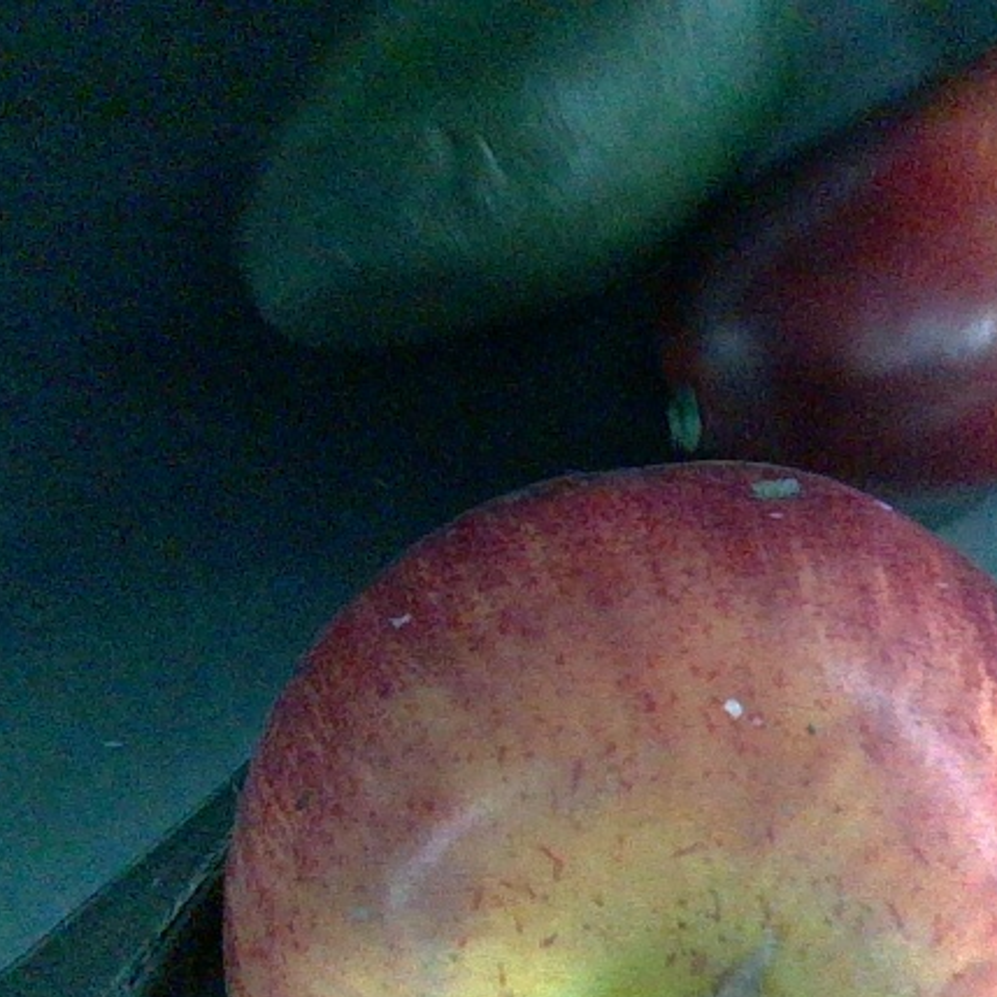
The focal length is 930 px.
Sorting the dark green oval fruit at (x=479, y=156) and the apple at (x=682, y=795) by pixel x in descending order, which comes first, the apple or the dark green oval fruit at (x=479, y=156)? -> the apple
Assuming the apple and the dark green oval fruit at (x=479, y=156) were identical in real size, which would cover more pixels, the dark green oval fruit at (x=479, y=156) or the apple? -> the apple
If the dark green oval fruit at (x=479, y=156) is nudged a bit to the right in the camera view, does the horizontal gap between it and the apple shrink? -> yes
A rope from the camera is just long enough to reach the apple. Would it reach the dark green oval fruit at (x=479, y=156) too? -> no
